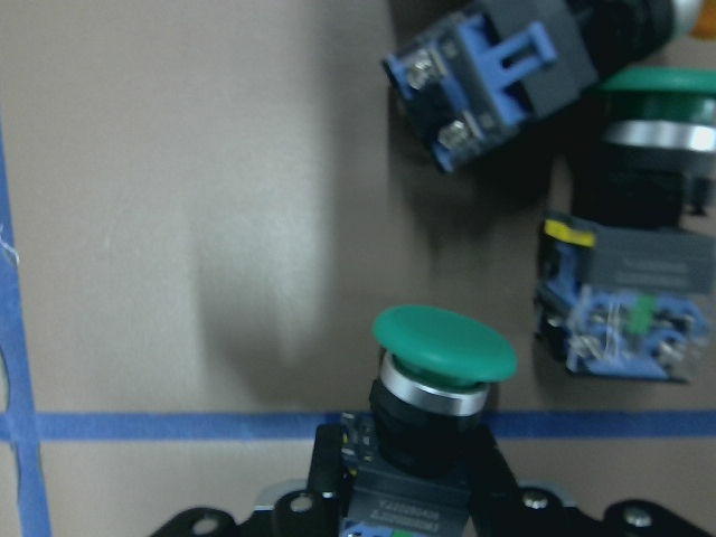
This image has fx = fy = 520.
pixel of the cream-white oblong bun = Not in this picture.
